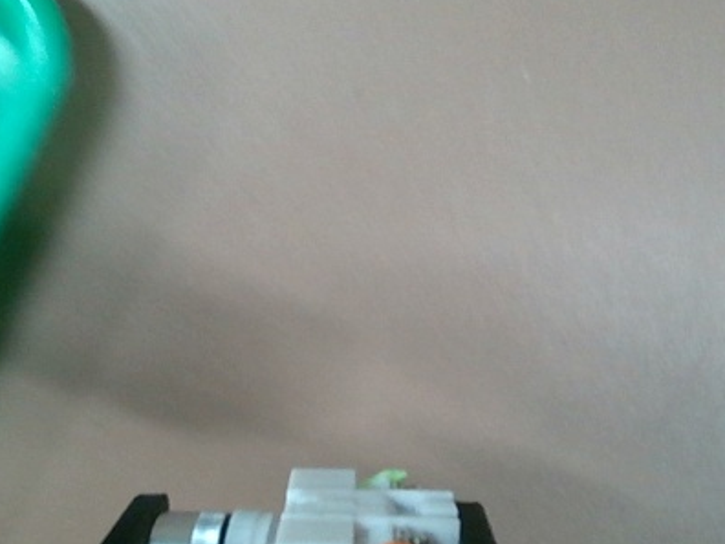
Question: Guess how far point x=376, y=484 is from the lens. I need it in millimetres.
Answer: 155 mm

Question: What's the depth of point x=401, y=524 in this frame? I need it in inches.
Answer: 5.3 in

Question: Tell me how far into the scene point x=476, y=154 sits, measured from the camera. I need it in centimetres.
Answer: 22.8 cm

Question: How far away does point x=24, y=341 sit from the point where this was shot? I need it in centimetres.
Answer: 23.4 cm

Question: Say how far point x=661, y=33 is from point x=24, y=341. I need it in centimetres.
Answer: 22.8 cm

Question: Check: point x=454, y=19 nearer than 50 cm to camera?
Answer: Yes

